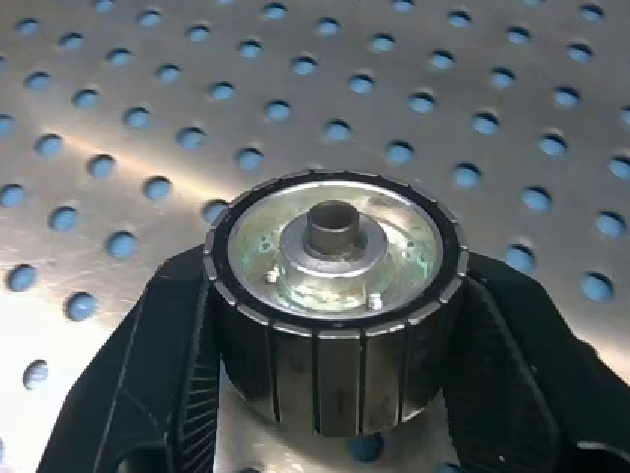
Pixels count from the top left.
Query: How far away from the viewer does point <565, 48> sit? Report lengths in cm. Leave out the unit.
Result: 16.4
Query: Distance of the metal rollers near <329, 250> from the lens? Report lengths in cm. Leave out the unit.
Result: 8.4
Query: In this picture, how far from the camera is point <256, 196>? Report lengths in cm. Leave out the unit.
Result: 9.8
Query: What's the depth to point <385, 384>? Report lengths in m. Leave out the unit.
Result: 0.084
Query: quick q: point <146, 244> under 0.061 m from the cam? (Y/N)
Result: N
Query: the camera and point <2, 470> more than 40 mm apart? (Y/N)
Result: Y
